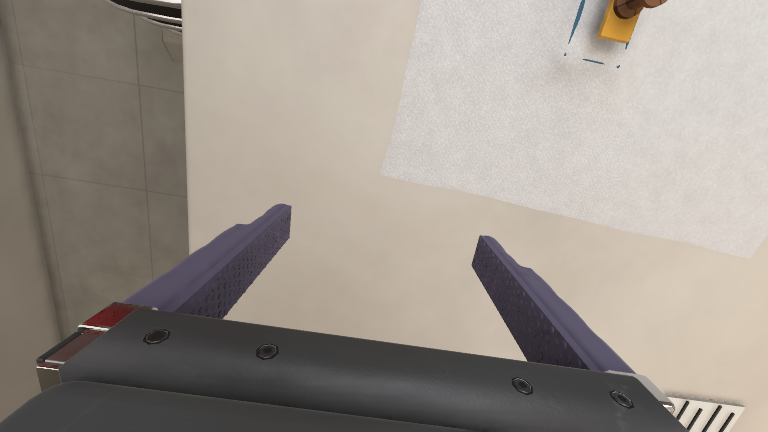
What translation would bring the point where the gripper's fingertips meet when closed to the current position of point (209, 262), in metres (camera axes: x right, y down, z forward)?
(-0.068, 0.004, -0.092)

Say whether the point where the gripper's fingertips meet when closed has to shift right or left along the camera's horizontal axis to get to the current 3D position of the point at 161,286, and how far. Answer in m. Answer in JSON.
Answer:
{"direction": "left", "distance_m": 0.073}

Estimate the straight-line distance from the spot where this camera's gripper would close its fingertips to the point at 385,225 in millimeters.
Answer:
260

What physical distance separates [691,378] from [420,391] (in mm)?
795

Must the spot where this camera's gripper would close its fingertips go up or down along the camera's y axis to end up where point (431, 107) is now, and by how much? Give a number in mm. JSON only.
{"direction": "up", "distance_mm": 164}

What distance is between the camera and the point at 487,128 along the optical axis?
1.391 feet

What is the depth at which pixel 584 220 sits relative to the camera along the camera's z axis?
1.527 feet

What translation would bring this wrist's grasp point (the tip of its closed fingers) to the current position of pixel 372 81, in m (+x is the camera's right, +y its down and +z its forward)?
(-0.016, -0.196, 0.198)

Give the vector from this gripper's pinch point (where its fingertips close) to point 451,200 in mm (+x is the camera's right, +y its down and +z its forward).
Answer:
(102, -38, 248)

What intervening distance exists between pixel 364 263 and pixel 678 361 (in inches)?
23.64

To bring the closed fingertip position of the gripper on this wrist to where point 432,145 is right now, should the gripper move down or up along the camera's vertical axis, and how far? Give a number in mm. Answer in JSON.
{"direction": "up", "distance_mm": 115}

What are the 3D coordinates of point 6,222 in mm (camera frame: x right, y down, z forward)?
(-1429, 25, 1136)

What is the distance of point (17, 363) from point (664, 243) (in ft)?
7.20

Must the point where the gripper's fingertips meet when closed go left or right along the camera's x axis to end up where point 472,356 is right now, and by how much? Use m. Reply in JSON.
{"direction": "right", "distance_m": 0.022}

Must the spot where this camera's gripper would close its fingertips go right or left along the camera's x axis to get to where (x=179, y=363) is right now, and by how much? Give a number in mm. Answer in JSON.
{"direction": "left", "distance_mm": 41}

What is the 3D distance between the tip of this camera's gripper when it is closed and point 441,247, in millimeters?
288

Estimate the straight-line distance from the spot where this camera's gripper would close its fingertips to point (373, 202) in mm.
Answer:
252

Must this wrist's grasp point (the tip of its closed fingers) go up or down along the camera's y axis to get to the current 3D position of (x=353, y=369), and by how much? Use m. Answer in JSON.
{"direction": "down", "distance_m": 0.020}

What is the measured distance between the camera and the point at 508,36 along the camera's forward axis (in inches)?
15.35

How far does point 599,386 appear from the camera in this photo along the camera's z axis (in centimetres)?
7.3
